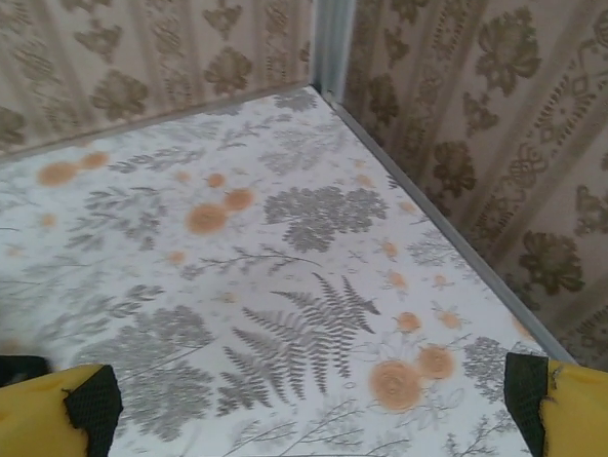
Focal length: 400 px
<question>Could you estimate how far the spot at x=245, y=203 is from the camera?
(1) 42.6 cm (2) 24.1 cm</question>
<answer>1</answer>
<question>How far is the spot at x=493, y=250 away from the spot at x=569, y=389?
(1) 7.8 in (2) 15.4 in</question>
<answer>2</answer>
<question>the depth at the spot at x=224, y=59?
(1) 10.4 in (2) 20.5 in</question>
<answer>2</answer>
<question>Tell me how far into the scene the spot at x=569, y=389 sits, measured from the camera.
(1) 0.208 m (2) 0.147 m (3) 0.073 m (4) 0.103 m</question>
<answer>3</answer>
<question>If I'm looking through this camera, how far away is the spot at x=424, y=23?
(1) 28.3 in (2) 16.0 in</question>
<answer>2</answer>
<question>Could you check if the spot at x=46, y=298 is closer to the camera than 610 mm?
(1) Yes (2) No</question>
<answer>1</answer>
